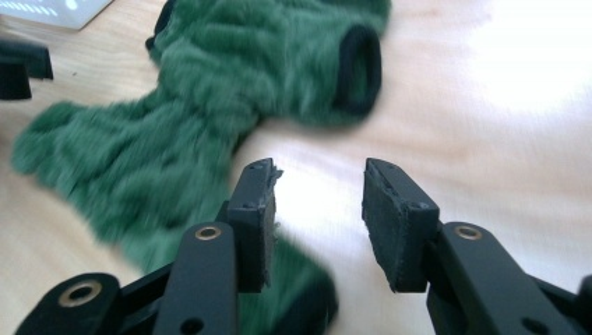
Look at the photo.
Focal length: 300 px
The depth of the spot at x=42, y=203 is 0.196m.
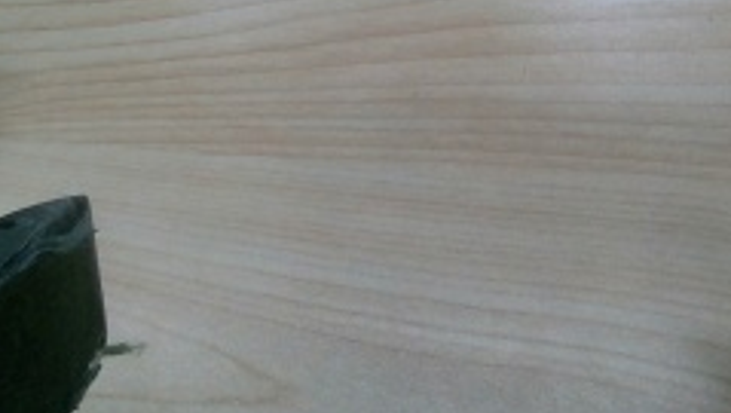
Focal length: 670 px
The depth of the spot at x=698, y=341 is 0.108m.
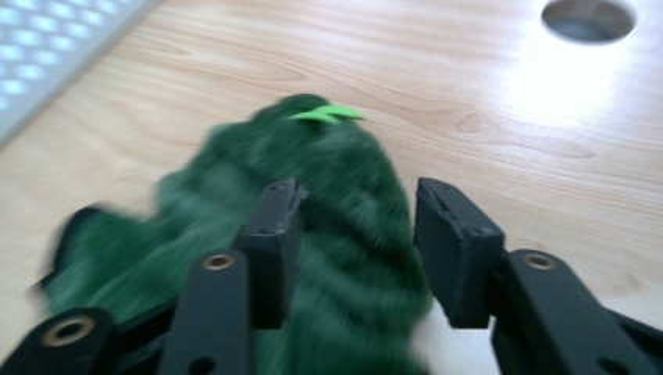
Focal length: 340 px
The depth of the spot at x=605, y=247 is 0.141m.
